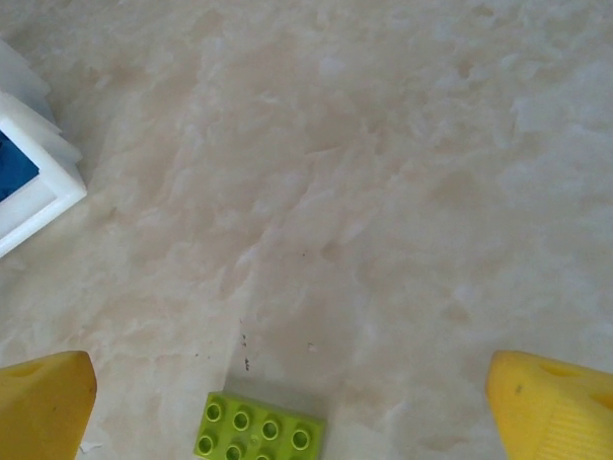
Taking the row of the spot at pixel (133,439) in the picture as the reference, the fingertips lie above it.
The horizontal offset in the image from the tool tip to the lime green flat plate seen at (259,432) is 0.6 inches left.
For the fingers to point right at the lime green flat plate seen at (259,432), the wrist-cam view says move down.
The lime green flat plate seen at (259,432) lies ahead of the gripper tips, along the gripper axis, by 2.6 inches.
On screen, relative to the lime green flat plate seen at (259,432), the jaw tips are higher.
